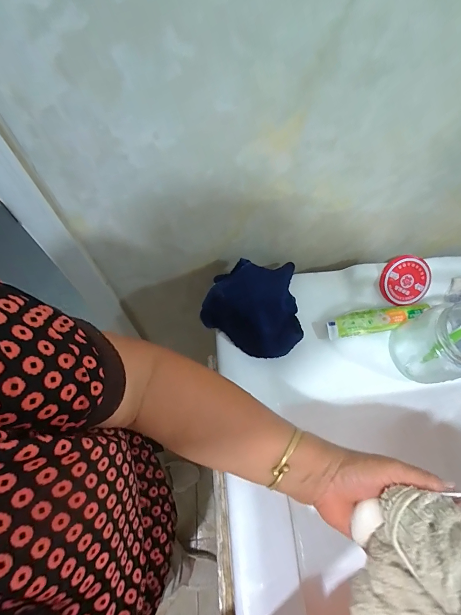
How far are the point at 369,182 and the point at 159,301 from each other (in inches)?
14.40

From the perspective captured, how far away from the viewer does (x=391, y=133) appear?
30.0 centimetres

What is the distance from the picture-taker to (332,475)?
273 millimetres

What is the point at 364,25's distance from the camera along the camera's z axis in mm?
226

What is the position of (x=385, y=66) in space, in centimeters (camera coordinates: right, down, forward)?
(12.6, -19.5, 24.8)

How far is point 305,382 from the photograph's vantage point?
41.1 cm

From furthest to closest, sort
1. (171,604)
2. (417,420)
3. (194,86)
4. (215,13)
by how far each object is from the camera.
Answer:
(171,604) → (417,420) → (194,86) → (215,13)

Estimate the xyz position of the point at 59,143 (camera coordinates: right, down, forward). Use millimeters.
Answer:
(-150, -145, 298)

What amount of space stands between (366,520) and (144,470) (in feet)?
0.784

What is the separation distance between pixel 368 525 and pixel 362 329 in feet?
0.767

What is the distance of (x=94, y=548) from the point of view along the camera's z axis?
233 mm

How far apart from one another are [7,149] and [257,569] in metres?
0.464

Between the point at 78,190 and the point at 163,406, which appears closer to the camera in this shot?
the point at 163,406

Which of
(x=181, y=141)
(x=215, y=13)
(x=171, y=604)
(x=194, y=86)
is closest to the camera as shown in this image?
(x=215, y=13)

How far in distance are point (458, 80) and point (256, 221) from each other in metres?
0.234

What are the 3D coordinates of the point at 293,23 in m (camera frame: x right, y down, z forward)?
(0.046, -0.202, 0.225)

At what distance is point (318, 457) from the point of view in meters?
0.277

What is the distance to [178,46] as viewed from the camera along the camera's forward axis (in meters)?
0.235

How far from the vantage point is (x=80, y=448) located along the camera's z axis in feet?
0.733

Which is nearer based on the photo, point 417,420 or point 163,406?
point 163,406

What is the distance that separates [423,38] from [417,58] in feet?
0.044

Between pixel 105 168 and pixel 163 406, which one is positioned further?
pixel 105 168

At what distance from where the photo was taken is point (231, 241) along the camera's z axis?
0.436m
